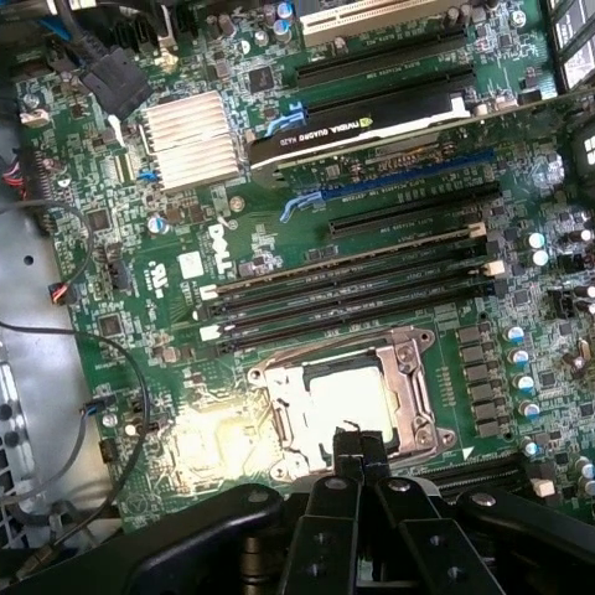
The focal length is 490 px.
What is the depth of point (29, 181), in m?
0.269
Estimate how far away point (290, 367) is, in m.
0.265
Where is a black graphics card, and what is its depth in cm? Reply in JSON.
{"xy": [362, 119], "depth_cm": 19.1}
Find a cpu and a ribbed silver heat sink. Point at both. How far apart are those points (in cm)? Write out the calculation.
Cpu: at (350, 401), depth ≈ 26.1 cm
Ribbed silver heat sink: at (190, 136), depth ≈ 25.5 cm
Gap in the image plane ≈ 16.3 cm
Depth gap = 26.1 − 25.5 = 0.6 cm
Distance = √(gap in the image plane² + depth gap²) = √(16.3² + 0.6²) = 16.3 cm
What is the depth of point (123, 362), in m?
0.276
